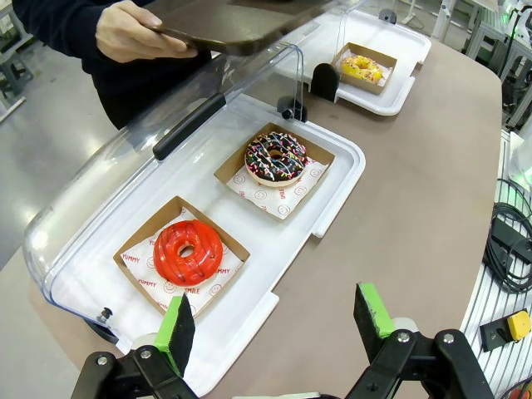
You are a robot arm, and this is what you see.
Query: Can you estimate how wide the sprinkled donut near column 276, row 160 actually is?
A. 2 inches B. 4 inches C. 1 inch
Result: B
Query: I'm trying to tell which is farther from the camera, the sprinkled donut near column 276, row 160 or the red glazed donut near column 193, row 269.
A. the sprinkled donut B. the red glazed donut
Result: A
Query: Say which is nearer to the lens: the white display tray near column 233, row 317 or the yellow donut near column 359, row 66.
A. the white display tray B. the yellow donut
Result: A
